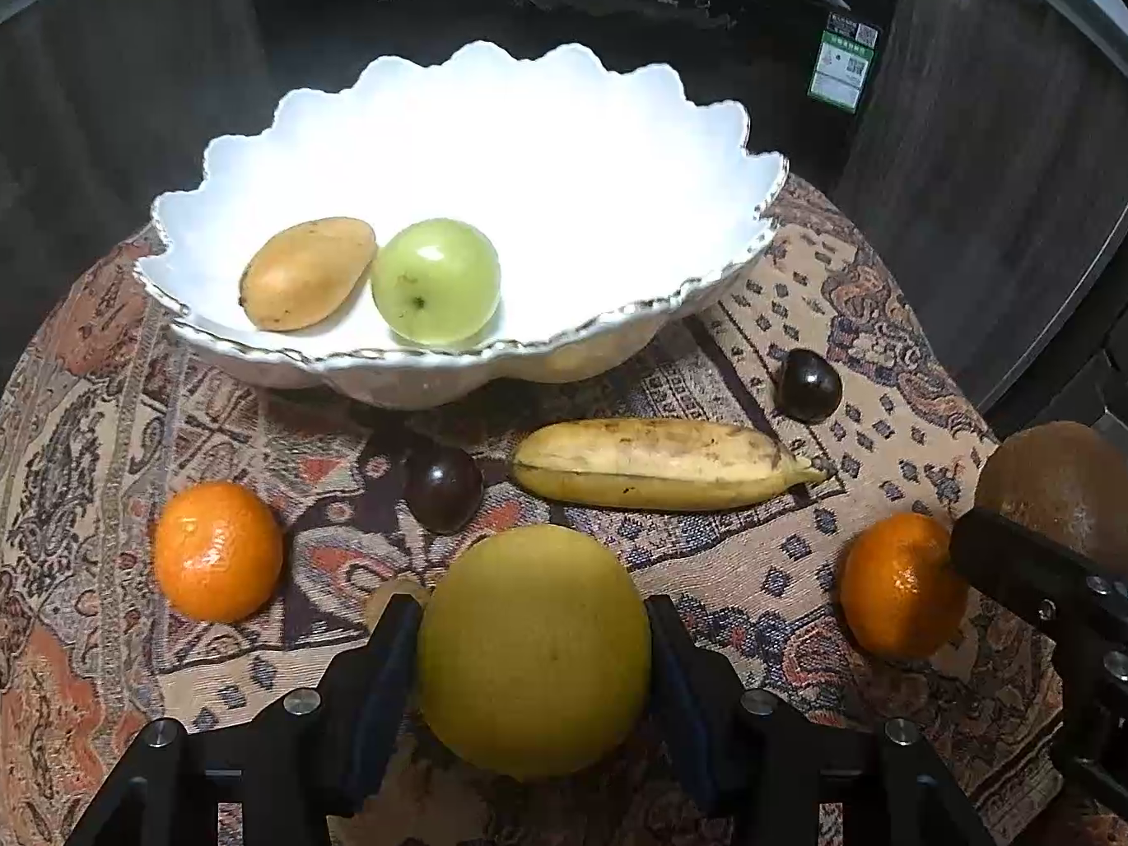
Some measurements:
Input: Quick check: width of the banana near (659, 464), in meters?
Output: 0.03
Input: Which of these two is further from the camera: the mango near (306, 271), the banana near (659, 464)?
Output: mango
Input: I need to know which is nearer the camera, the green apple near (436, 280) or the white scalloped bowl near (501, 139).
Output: green apple
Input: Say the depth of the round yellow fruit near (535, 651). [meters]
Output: 0.09
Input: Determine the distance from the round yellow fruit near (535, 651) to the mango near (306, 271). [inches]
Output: 7
